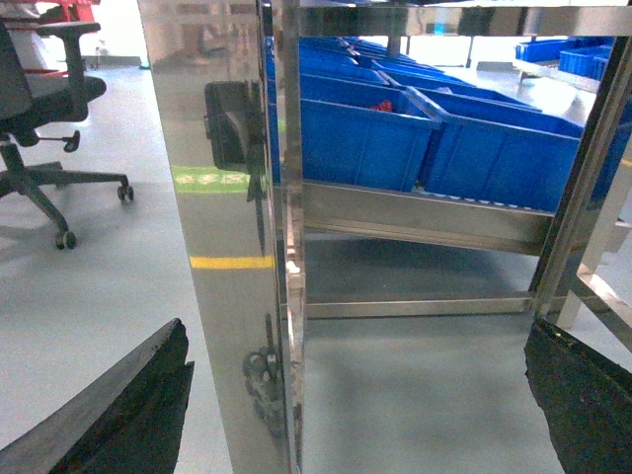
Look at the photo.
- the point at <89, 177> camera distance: 144.2 cm.
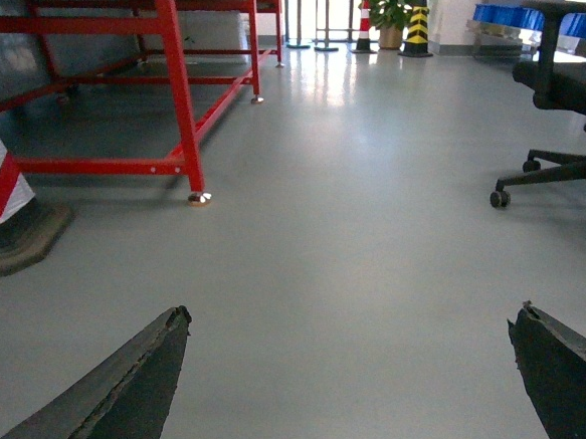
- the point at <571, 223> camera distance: 125.0 cm.
